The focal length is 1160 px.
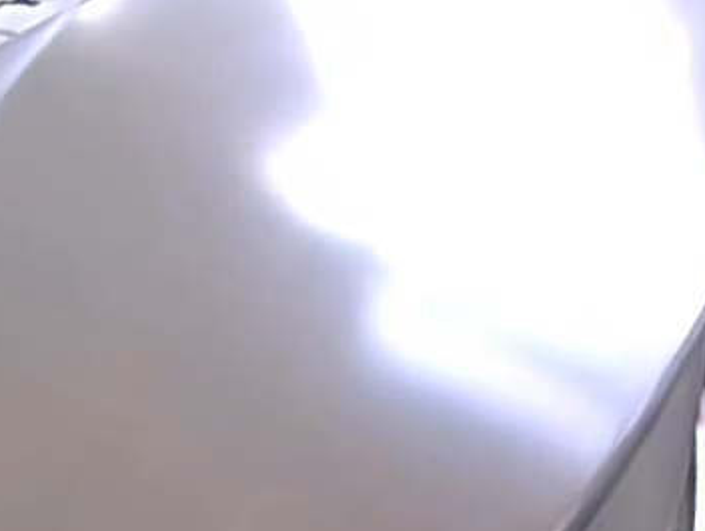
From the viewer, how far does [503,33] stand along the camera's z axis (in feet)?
4.615

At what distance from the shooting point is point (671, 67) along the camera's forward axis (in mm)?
1494

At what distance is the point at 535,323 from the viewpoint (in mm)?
1829

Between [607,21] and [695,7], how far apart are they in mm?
102

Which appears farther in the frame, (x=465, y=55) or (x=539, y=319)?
(x=539, y=319)

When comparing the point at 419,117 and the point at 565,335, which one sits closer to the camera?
the point at 419,117

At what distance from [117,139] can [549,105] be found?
67.6cm

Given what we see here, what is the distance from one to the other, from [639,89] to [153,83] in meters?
0.702

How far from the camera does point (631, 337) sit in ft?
6.001

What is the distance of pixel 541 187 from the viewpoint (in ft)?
5.419

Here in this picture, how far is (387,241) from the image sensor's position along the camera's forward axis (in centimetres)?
167.9

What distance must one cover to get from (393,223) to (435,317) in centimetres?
20.8

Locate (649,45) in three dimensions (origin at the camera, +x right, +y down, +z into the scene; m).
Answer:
(0.361, -0.271, 1.454)

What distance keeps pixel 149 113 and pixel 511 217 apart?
2.372 feet

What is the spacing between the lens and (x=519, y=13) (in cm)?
137.9

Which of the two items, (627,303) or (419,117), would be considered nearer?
(419,117)

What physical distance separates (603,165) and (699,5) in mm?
292

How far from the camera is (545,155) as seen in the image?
1609 millimetres

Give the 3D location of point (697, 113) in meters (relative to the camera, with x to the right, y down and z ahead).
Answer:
(0.450, -0.202, 1.576)

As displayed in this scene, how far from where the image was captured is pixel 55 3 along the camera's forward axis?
77.0cm

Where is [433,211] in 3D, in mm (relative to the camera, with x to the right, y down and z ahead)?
(112, -77, 1650)
